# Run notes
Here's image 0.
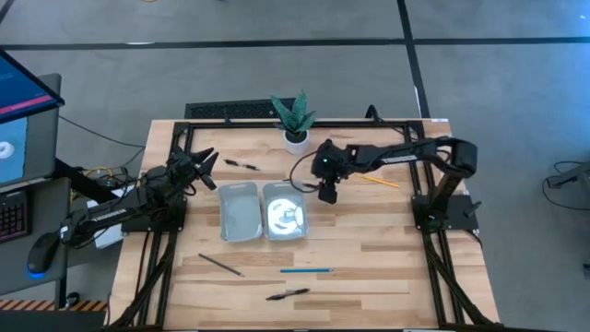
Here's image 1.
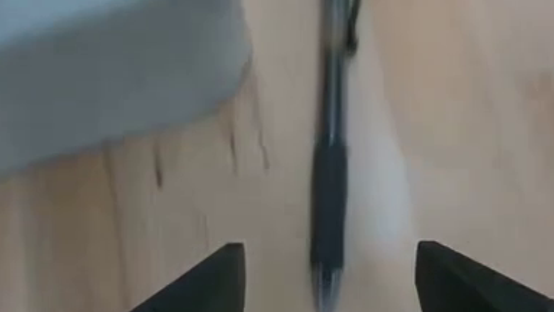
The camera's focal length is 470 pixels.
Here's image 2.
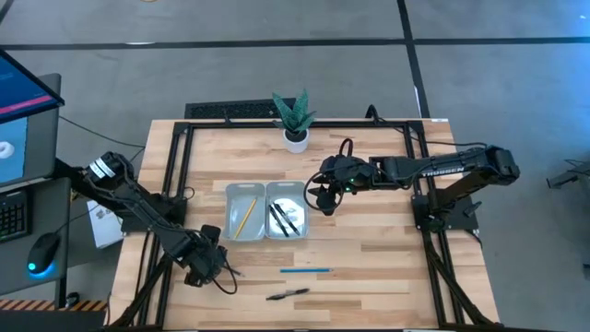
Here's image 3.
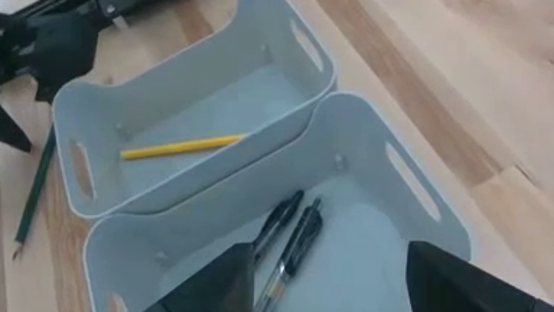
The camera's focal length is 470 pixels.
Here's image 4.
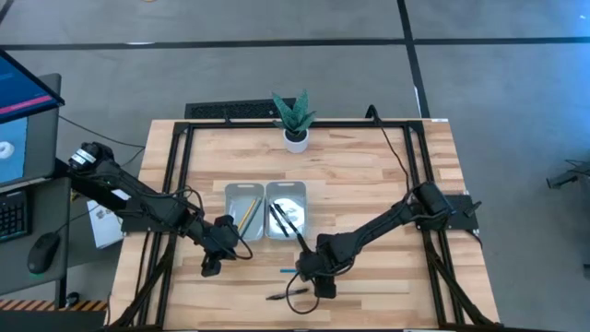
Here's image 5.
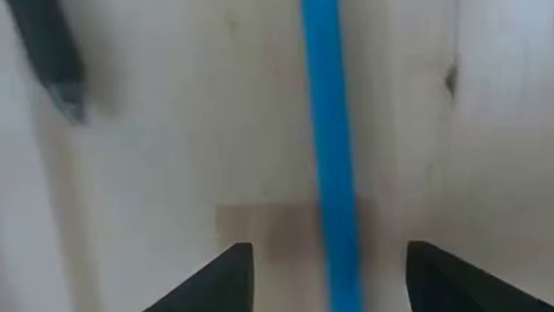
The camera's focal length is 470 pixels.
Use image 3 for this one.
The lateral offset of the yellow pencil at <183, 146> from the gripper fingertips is ten centimetres left.
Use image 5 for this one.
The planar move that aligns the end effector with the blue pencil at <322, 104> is zero centimetres left and three centimetres up.
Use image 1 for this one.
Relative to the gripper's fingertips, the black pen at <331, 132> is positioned zero centimetres right, one centimetre up and six centimetres forward.
